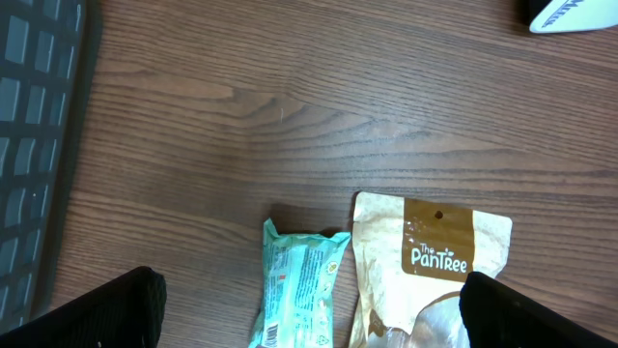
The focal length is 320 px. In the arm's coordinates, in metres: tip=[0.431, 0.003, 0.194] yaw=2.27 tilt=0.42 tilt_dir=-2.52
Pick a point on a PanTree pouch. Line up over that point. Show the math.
PanTree pouch: at (423, 242)
Going straight down, the gripper lands at: (301, 202)
Offset right in the image ~ 0.106 m
Offset up in the image ~ -0.032 m
Image right, in the arm's axes = (cos(yaw), sin(yaw)) = (cos(2.27), sin(2.27)) = (-0.644, 0.765)
Image up, in the arm's axes = (-sin(yaw), cos(yaw)) = (-0.765, -0.644)
Move = offset right * image right + offset up * image up = 0.106 * (-0.644, 0.765) + (-0.032) * (-0.765, -0.644) = (-0.044, 0.102) m
New position = tip + move = (0.431, 0.003) + (-0.044, 0.102) = (0.387, 0.105) m
Distance to move = sqrt((-0.044)**2 + 0.102**2) = 0.111 m
Lined up before moving (within 0.02 m)? 0.111 >= 0.02, so no
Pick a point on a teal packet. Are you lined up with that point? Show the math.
Teal packet: at (301, 256)
Going straight down, the gripper lands at: (301, 202)
Offset right in the image ~ -0.001 m
Offset up in the image ~ -0.043 m
Image right, in the arm's axes = (cos(yaw), sin(yaw)) = (cos(2.27), sin(2.27)) = (-0.644, 0.765)
Image up, in the arm's axes = (-sin(yaw), cos(yaw)) = (-0.765, -0.644)
Move = offset right * image right + offset up * image up = -0.001 * (-0.644, 0.765) + (-0.043) * (-0.765, -0.644) = (0.034, 0.027) m
New position = tip + move = (0.431, 0.003) + (0.034, 0.027) = (0.465, 0.030) m
Distance to move = sqrt(0.034**2 + 0.027**2) = 0.043 m
Lined up (within 0.02 m)? 0.043 >= 0.02, so no
